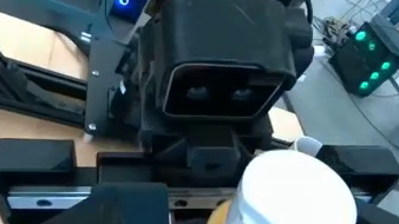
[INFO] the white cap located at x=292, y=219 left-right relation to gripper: right
